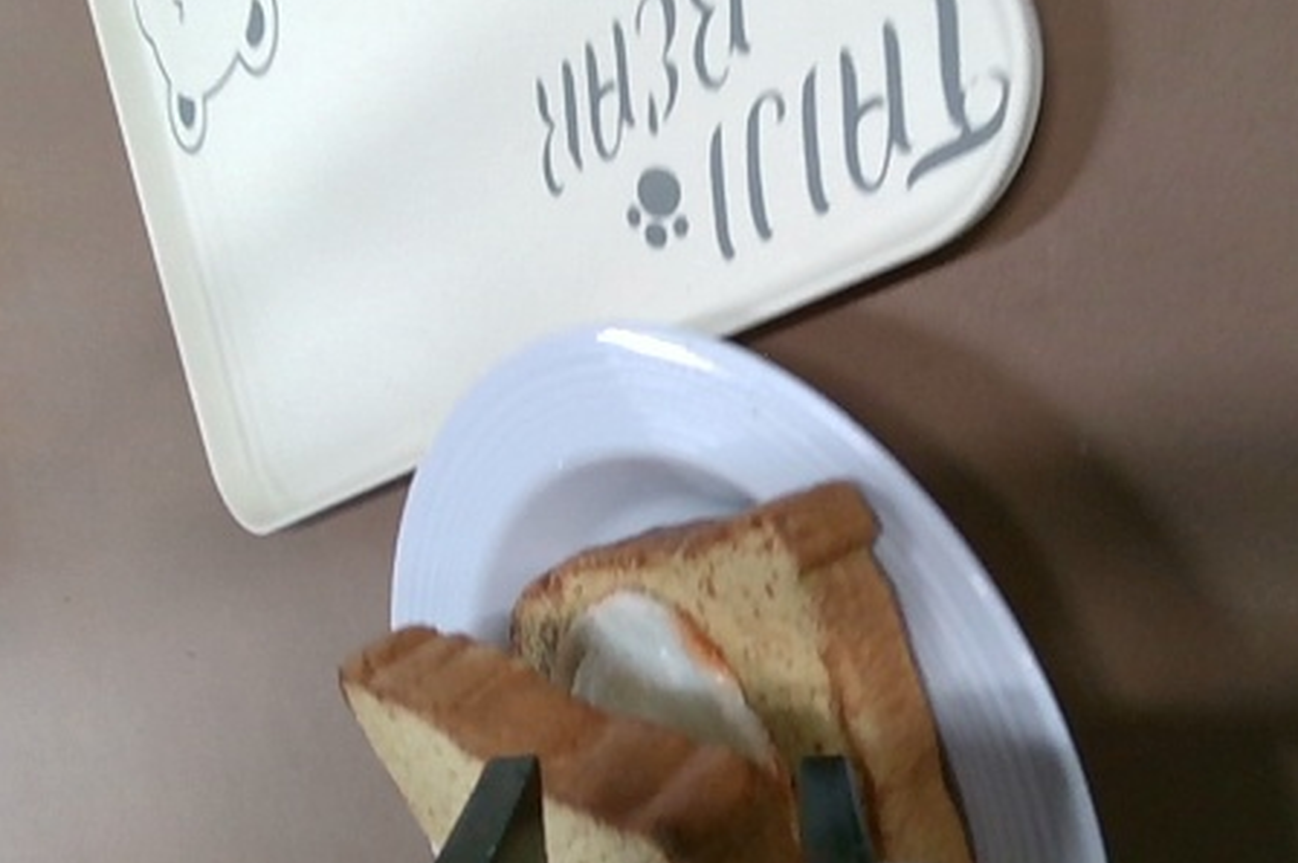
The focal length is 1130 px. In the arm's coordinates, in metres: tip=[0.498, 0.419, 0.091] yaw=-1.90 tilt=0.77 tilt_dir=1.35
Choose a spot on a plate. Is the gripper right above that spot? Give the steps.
Plate: at (601, 435)
Spot straight below the gripper: (764, 757)
Gap right in the picture: about -0.084 m
Gap up in the picture: about 0.034 m
Picture right, in the arm's axes = (cos(yaw), sin(yaw)) = (cos(-1.90), sin(-1.90)) = (-0.323, -0.946)
Picture up, in the arm's axes = (-sin(yaw), cos(yaw)) = (0.946, -0.323)
Move = gap right * picture right + gap up * picture up = -0.084 * (-0.323, -0.946) + 0.034 * (0.946, -0.323) = (0.059, 0.068) m
New position = tip + move = (0.498, 0.419) + (0.059, 0.068) = (0.557, 0.487) m
Length of the move = sqrt(0.059^2 + 0.068^2) = 0.090 m
Lined up (within 0.02 m)? 0.090 >= 0.02, so no
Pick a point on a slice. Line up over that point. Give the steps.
Slice: at (780, 586)
Spot straight below the gripper: (764, 757)
Gap right in the picture: about -0.014 m
Gap up in the picture: about 0.020 m
Picture right, in the arm's axes = (cos(yaw), sin(yaw)) = (cos(-1.90), sin(-1.90)) = (-0.323, -0.946)
Picture up, in the arm's axes = (-sin(yaw), cos(yaw)) = (0.946, -0.323)
Move = gap right * picture right + gap up * picture up = -0.014 * (-0.323, -0.946) + 0.020 * (0.946, -0.323) = (0.023, 0.007) m
New position = tip + move = (0.498, 0.419) + (0.023, 0.007) = (0.521, 0.426) m
Length of the move = sqrt(0.023^2 + 0.007^2) = 0.024 m
Lined up before moving (within 0.02 m)? 0.024 >= 0.02, so no
